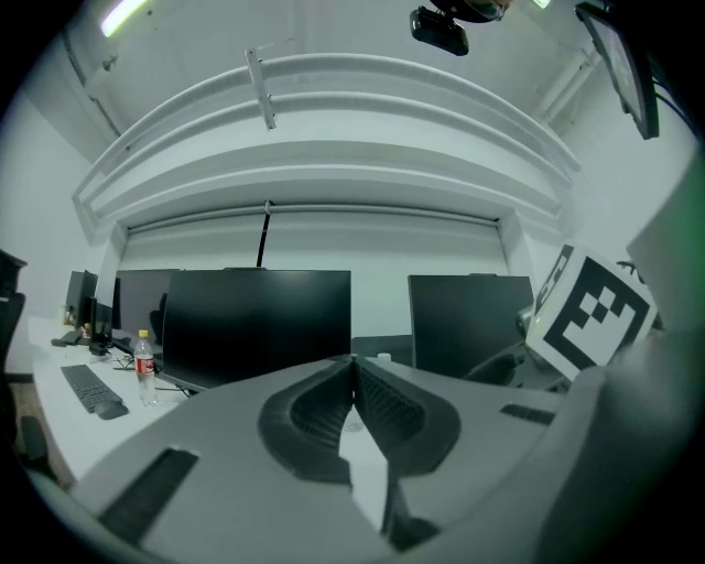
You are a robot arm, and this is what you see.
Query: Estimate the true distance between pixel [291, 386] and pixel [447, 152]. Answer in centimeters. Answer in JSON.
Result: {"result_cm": 127.8}
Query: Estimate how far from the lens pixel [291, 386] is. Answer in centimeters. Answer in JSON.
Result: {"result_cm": 6.6}
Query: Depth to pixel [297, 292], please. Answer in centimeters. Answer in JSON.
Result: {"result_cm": 35.2}
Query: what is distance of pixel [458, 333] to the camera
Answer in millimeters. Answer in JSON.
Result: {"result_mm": 382}
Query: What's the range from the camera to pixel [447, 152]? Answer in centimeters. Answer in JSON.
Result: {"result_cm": 80.0}
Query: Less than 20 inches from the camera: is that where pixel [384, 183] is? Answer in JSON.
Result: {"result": false}
